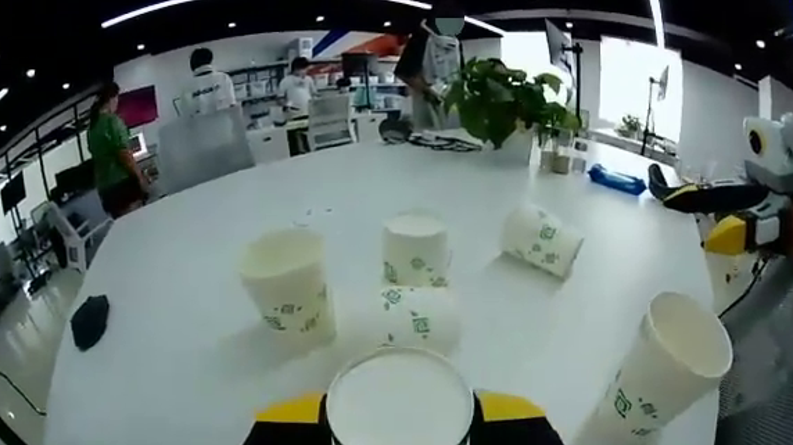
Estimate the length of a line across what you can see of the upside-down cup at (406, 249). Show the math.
Physical size ≈ 5.4 cm
Edges: (383, 248), (449, 251)
Size in pixels = √((449 − 383)² + (251 − 248)²) = 66 px
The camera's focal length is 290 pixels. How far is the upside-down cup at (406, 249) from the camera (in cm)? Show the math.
Depth = focal length × physical size ÷ size in pixels = 290 × 5.4 ÷ 66 = 23.7 cm
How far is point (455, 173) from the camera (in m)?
0.666
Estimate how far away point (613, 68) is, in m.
3.301
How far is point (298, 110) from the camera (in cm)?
349.5
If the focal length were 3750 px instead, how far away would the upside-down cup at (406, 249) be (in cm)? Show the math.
Depth = focal length × physical size ÷ size in pixels = 3750 × 5.4 ÷ 66 = 306.8 cm
